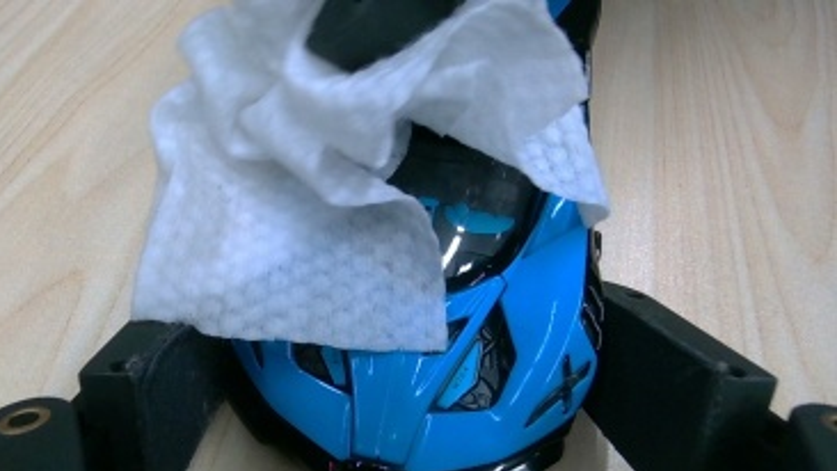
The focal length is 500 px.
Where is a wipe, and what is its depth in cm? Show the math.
Pixel: (293, 250)
Endpoints: (370, 65), (370, 348)
Span in the image = 348 - 65 = 283 px
Real span ≈ 4.0 cm
Depth = focal length × real span / span in the image = 500 × 4.0 / 283 = 7.1 cm
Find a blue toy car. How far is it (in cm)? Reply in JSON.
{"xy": [415, 426], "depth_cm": 7.4}
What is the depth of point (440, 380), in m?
0.075
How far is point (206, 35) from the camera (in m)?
0.078
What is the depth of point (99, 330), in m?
0.109
